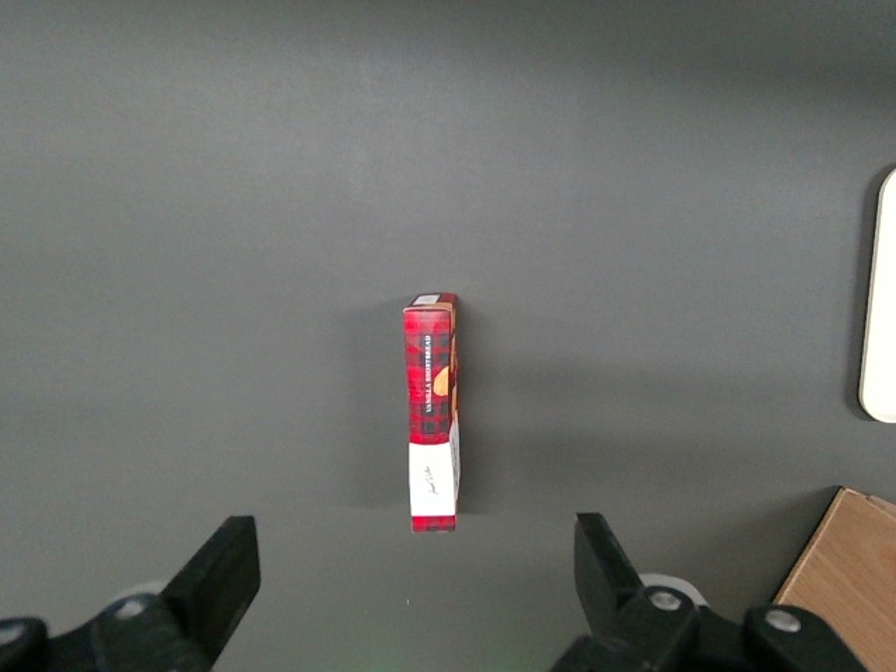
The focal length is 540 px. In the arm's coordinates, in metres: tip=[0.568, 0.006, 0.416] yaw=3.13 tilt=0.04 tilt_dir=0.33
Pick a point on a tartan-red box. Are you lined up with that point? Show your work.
Tartan-red box: at (430, 315)
Spot straight below the gripper: (449, 342)
Offset right in the image ≈ -0.015 m
Offset up in the image ≈ 0.023 m
Image right, in the arm's axes = (cos(yaw), sin(yaw)) = (cos(3.13), sin(3.13)) = (-1.000, 0.012)
Image up, in the arm's axes = (-sin(yaw), cos(yaw)) = (-0.012, -1.000)
Move = offset right · image right + offset up · image up = -0.015 · (-1.000, 0.012) + 0.023 · (-0.012, -1.000) = (0.015, -0.023) m
Target = tip + move = (0.568, 0.006) + (0.015, -0.023) = (0.583, -0.017) m
Distance to move = √(0.015² + (-0.023)²) = 0.027 m
Lined up (within 0.02 m)? 0.027 ≥ 0.02, so no
